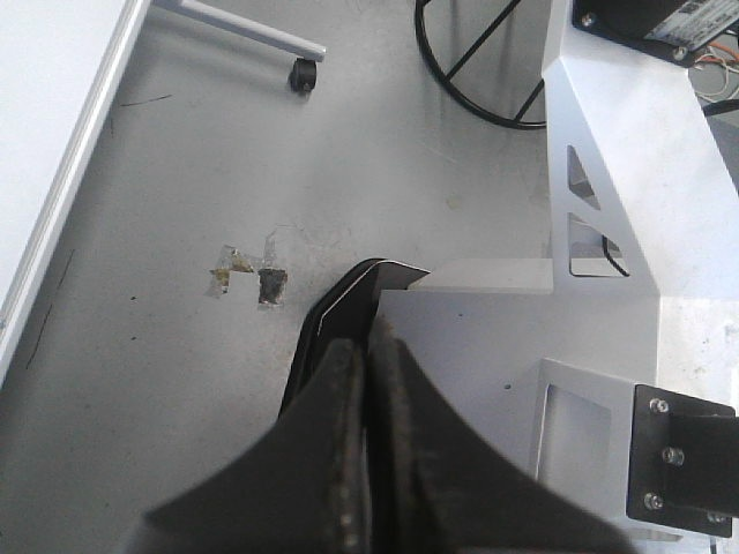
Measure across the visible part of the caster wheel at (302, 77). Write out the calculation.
Physical span ~ 6.1 cm
Opposite edges: (302, 59), (302, 91)
Span in pixels = 91 - 59 = 32 px
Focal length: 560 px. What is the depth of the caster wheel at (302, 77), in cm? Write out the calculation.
Distance from the camera = focal length * physical span / span in pixels = 560 * 6.1 / 32 = 106.8 cm
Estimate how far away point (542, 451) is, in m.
0.502
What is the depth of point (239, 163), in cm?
107.1
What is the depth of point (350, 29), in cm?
119.8
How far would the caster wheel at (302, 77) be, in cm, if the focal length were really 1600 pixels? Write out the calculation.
Distance from the camera = focal length * physical span / span in pixels = 1600 * 6.1 / 32 = 305.0 cm
